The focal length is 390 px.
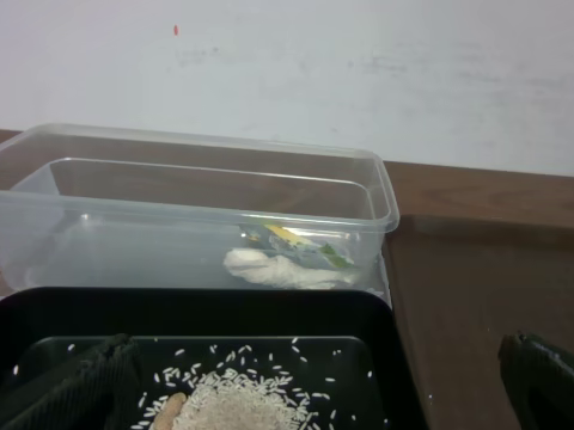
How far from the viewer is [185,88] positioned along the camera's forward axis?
1.881 ft

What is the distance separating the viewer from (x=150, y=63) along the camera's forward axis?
1.834 feet

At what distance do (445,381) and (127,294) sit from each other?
0.24 m

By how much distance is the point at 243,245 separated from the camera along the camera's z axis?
0.29m

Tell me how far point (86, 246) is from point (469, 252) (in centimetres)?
36.2

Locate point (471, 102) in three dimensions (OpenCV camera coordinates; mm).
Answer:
(269, -165, 544)

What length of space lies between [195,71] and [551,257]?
0.51 metres

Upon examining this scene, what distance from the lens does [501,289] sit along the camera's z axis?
1.168 ft

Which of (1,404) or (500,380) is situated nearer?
(1,404)

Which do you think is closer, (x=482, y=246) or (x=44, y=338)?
(x=44, y=338)

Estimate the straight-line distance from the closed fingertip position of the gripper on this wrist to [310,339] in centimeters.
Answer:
21.6

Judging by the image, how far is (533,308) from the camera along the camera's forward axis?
335 mm

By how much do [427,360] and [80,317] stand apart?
25.9 centimetres

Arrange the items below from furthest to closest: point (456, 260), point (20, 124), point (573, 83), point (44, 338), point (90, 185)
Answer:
point (20, 124) > point (573, 83) > point (90, 185) > point (456, 260) > point (44, 338)

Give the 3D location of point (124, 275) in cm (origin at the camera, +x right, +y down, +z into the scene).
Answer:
(-13.1, 4.9, 32.6)

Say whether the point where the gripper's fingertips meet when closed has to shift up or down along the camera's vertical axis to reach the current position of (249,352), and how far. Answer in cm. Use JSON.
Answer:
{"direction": "down", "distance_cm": 6.8}

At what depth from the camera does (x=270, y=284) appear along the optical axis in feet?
1.09

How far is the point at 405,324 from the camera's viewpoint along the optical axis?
1.038 ft

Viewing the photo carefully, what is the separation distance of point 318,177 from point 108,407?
314 mm

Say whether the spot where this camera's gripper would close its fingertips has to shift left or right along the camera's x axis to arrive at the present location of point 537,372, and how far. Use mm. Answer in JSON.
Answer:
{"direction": "right", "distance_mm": 44}

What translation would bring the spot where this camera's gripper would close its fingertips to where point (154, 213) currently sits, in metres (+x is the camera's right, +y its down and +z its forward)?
(-0.095, -0.035, 0.174)

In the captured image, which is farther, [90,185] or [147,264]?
[90,185]

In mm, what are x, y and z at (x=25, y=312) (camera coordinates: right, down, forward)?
(-182, 68, 284)

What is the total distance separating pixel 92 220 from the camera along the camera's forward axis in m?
0.29

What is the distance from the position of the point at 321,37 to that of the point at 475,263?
0.35 metres

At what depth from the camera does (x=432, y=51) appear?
1.689 feet

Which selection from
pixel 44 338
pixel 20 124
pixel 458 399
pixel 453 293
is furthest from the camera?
pixel 20 124
